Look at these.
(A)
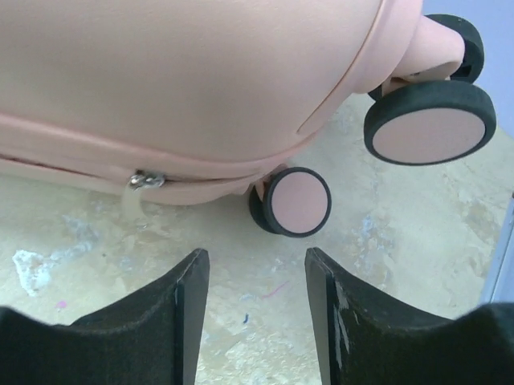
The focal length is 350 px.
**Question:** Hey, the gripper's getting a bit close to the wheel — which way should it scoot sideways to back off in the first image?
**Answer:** left

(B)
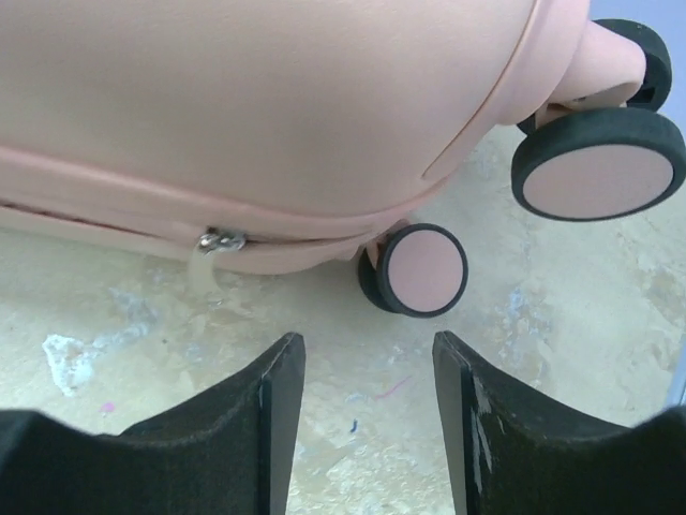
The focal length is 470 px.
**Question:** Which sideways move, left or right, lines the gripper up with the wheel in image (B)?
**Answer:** right

